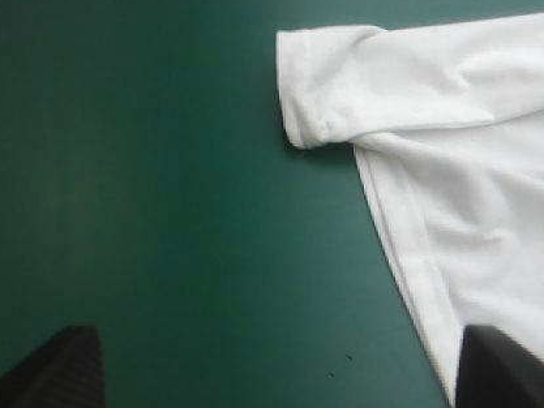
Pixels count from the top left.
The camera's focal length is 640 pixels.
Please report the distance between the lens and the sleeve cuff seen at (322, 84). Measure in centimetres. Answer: 42.5 cm or so.
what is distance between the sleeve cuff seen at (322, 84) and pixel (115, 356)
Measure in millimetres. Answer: It's about 214 mm.
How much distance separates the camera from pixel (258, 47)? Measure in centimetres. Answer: Depth: 45.5 cm.
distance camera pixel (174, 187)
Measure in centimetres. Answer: About 41.3 cm from the camera.
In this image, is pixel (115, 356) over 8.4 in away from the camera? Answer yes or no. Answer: Yes.
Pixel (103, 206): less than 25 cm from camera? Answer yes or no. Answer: No.
